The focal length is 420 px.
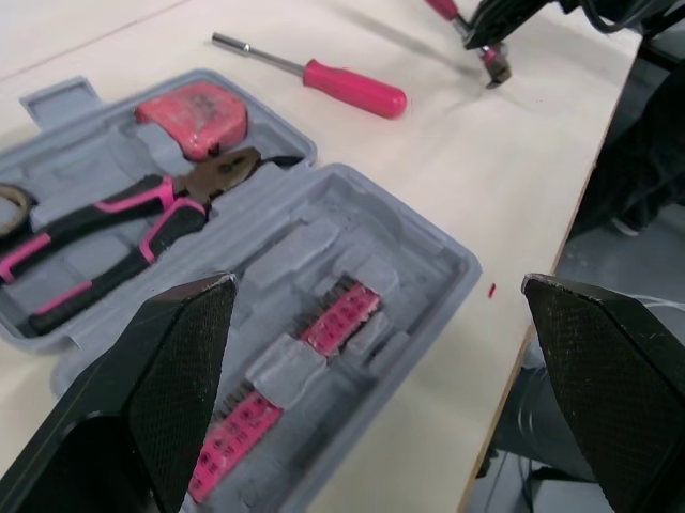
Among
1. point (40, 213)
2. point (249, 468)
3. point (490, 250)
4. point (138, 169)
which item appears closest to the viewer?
point (249, 468)

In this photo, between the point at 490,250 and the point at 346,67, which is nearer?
the point at 490,250

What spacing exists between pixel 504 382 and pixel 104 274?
223 millimetres

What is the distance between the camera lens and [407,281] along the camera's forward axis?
0.811 feet

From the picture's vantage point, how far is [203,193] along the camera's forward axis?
9.78 inches

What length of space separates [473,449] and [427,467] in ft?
0.092

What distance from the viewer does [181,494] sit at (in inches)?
2.74

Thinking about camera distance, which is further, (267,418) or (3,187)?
(3,187)

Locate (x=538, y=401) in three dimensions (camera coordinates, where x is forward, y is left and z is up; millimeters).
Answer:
(414, -190, -143)

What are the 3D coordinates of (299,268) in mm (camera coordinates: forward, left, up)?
(234, 26, -7)

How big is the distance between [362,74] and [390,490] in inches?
12.92

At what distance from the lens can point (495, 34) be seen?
366mm

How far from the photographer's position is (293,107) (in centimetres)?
33.5

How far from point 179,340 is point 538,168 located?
35.5 cm

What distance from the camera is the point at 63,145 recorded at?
254mm

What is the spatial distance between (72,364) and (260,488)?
0.097m

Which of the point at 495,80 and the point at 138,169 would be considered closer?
the point at 138,169

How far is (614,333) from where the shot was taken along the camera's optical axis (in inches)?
2.79

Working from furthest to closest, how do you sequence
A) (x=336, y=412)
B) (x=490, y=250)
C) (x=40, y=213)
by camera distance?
(x=490, y=250) → (x=40, y=213) → (x=336, y=412)

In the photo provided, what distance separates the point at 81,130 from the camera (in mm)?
260

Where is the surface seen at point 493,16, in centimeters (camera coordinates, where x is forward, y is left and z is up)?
(35.0, -12.3, 20.1)

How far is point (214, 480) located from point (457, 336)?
15.0cm

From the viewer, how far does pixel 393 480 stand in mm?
198
